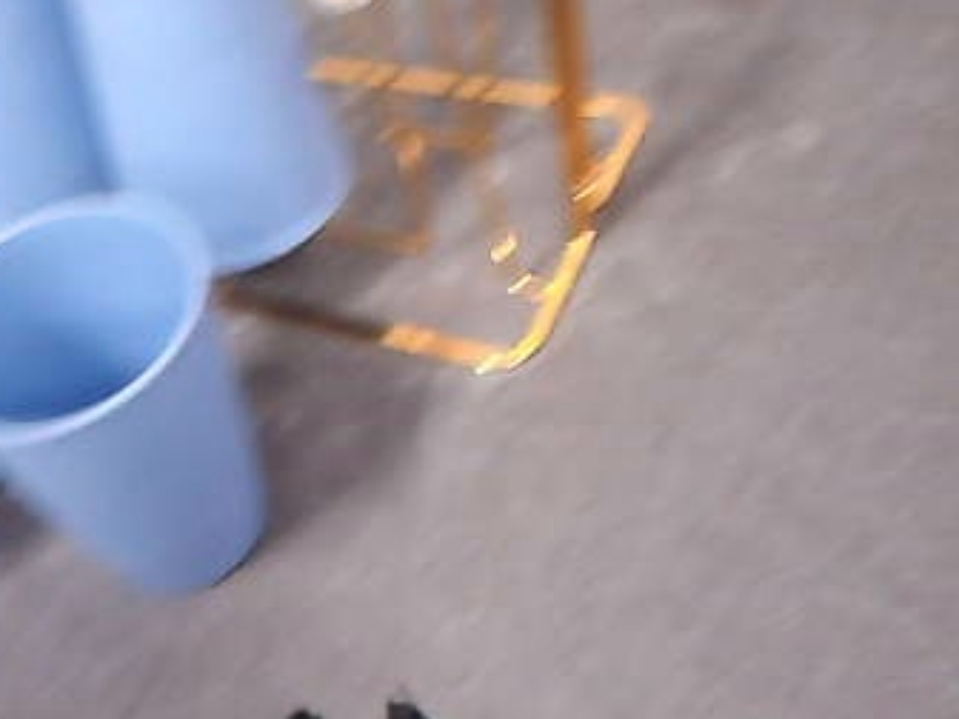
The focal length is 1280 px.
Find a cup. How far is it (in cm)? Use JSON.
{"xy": [215, 121], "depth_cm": 39.7}
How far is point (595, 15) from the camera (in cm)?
52.6
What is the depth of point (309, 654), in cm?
39.0
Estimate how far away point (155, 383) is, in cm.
32.8
